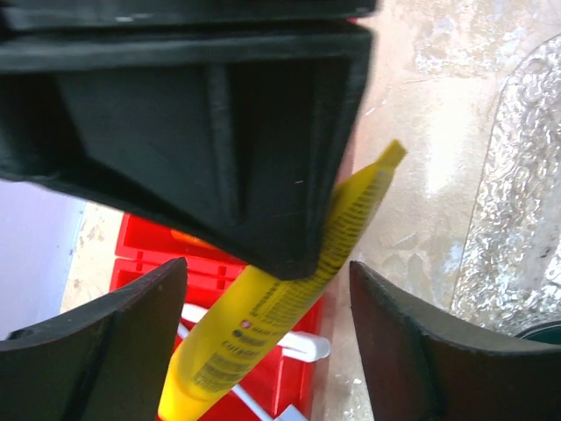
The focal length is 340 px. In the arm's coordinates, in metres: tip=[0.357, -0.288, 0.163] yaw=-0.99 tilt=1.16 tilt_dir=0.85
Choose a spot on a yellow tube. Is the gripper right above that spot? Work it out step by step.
Yellow tube: pixel (261, 306)
Where the gripper would land: (370, 281)
Gap right in the picture ≈ 0.012 m (measured in the arm's xy plane; from this camera angle, the point appears left of the landing spot)
Gap up in the picture ≈ -0.014 m
Picture right, in the arm's axes = (cos(yaw), sin(yaw)) = (cos(-0.99), sin(-0.99)) = (0.549, -0.836)
Picture up, in the arm's axes = (-sin(yaw), cos(yaw)) = (0.836, 0.549)
Move = gap right × picture right + gap up × picture up = 0.012 × (0.549, -0.836) + (-0.014) × (0.836, 0.549) = (-0.005, -0.018) m
New position = tip + move = (0.357, -0.288) + (-0.005, -0.018) = (0.352, -0.306) m
Distance to move = √((-0.005)² + (-0.018)²) = 0.019 m
Lined up (within 0.02 m)? 0.019 < 0.02, so yes
